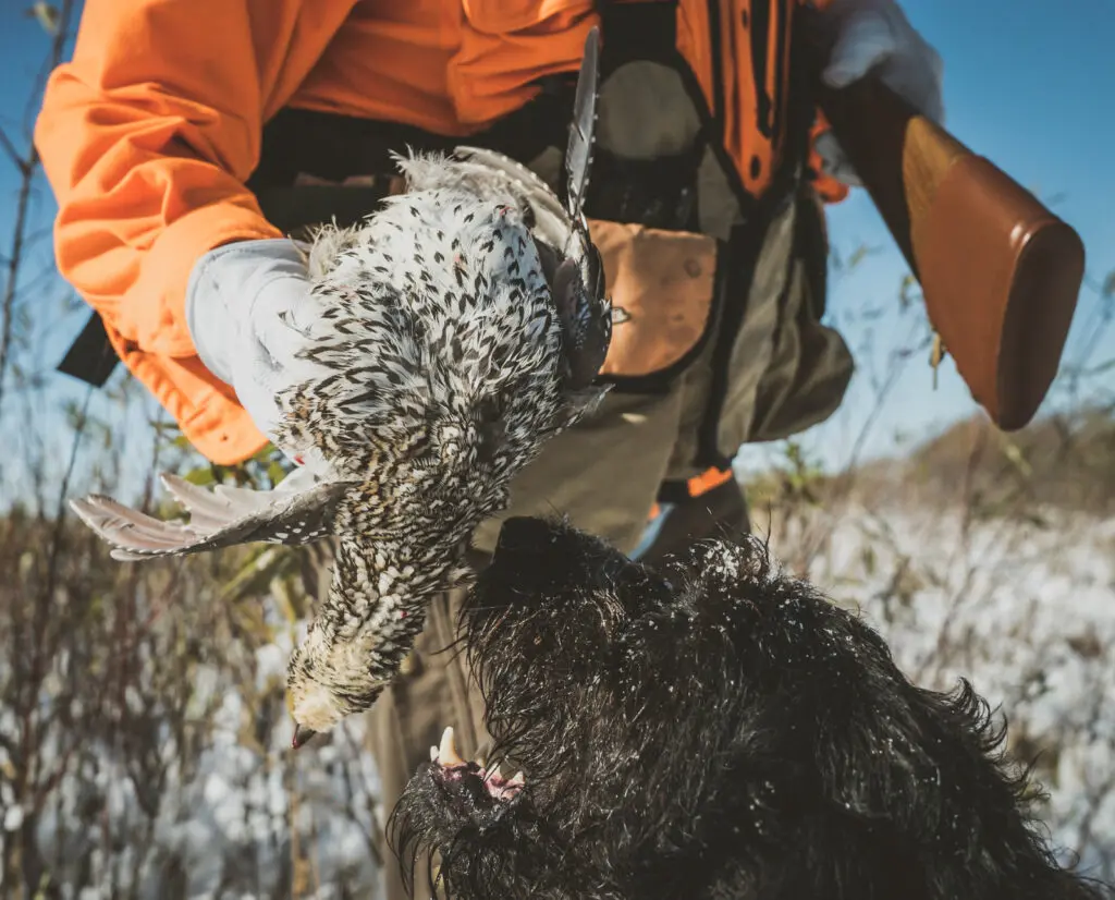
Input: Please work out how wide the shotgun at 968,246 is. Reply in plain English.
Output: The shotgun at 968,246 is roughly 11.3 centimetres across.
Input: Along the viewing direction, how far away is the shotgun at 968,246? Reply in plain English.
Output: The shotgun at 968,246 has a depth from the camera of 94.7 centimetres.
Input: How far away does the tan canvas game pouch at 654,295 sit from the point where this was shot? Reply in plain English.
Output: Along the camera's viewing axis, the tan canvas game pouch at 654,295 is 91.8 centimetres out.
